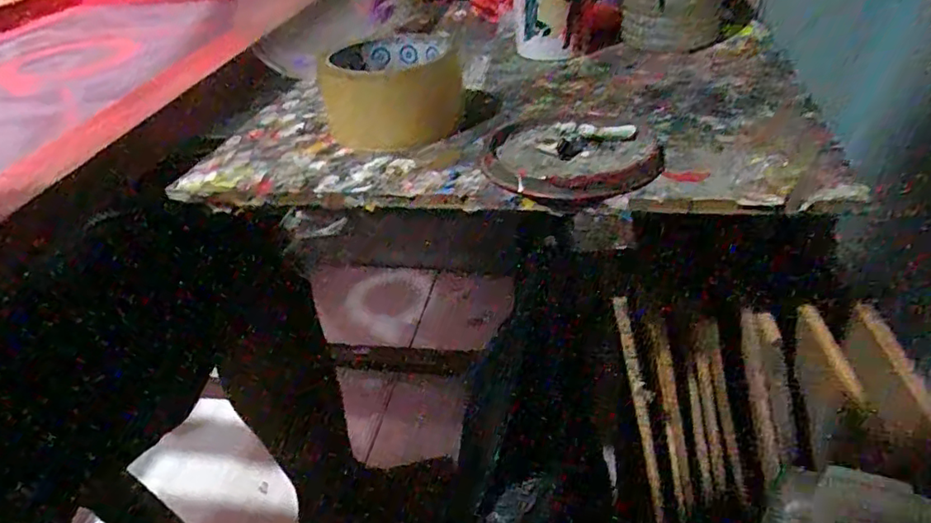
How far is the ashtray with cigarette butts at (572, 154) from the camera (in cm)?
32.9
